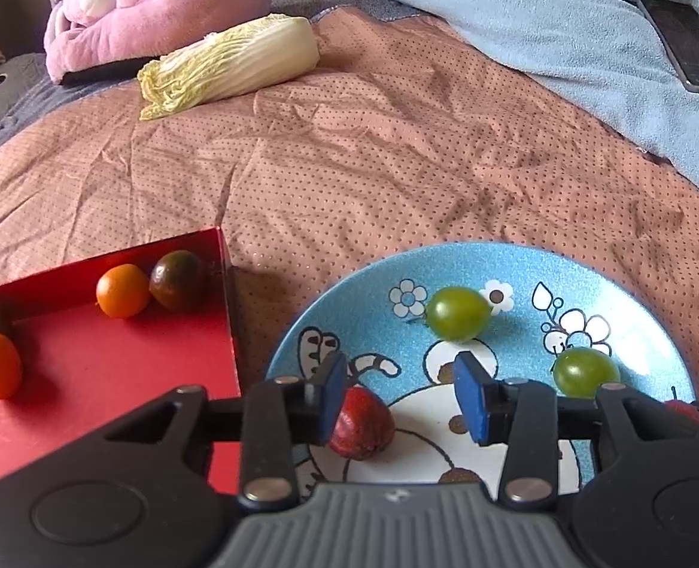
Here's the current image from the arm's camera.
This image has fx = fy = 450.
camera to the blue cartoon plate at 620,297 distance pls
I'd estimate 208mm.

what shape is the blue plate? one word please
round

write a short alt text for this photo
robot gripper above small colorful fruits on a plate and tray, with a cabbage in the background.

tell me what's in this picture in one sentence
a black gripper reaches over a blue cartoon plate and a red tray holding small round fruits, with a napa cabbage and a pink plush thing behind them on a dotted brownish-pink cover.

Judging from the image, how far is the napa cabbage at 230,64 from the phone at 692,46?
Straight line: 490mm.

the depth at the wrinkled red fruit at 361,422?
Maybe 184mm.

